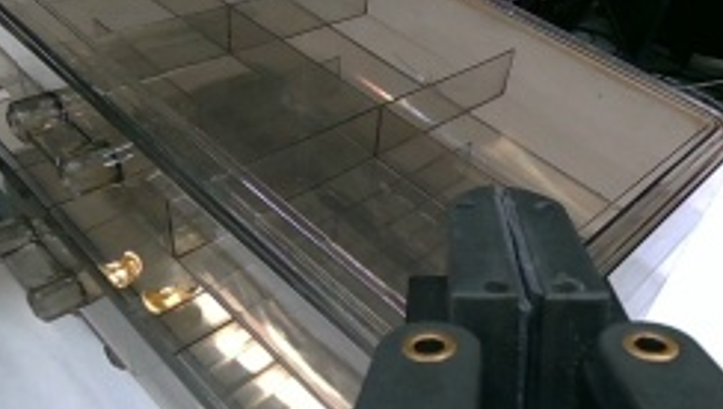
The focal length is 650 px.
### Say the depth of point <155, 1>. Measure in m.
Roughly 0.246 meters.

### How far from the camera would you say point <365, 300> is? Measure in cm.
Roughly 9.4 centimeters.

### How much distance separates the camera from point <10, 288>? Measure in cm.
Roughly 23.7 centimeters.

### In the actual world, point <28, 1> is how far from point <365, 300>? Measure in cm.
Roughly 13.5 centimeters.

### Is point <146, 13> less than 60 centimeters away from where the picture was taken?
Yes.

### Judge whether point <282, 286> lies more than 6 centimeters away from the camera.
Yes.

